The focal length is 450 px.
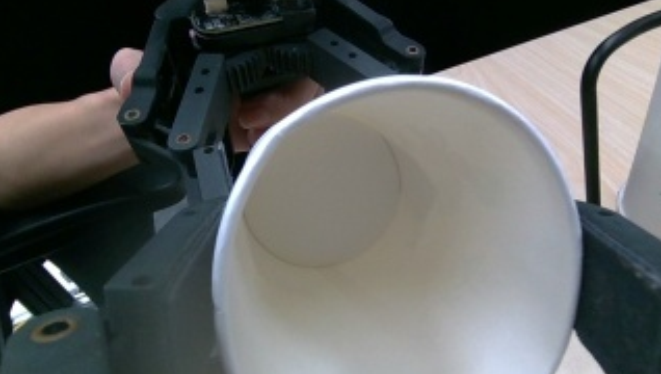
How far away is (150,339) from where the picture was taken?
65mm

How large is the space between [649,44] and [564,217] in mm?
448

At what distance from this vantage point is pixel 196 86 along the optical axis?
0.535 ft

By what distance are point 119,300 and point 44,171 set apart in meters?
0.356

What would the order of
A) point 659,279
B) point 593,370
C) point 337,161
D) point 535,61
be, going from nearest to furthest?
point 659,279, point 337,161, point 593,370, point 535,61

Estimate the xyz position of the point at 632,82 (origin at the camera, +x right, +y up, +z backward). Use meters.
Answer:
(0.262, 0.091, -0.379)

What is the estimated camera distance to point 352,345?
112mm

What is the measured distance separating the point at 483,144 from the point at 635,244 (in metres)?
0.033

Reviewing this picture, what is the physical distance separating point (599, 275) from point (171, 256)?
3.00 inches

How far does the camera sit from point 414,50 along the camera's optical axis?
0.572 ft

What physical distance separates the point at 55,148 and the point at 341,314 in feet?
1.068

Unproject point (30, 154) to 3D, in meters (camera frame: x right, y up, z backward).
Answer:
(-0.232, 0.025, -0.359)

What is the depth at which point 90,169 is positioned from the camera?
369 mm

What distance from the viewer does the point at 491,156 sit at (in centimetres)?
9.1

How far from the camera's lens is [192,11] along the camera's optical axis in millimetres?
184

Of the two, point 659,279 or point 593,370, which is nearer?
point 659,279

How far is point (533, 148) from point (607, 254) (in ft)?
0.076

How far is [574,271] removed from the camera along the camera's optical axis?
0.085 metres

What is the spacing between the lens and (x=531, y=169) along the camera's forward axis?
8.6 cm

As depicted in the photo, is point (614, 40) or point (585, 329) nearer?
point (585, 329)

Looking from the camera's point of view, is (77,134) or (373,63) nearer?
(373,63)

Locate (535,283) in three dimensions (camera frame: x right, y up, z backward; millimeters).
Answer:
(43, -20, -92)

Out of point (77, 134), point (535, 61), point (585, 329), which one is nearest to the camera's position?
point (585, 329)
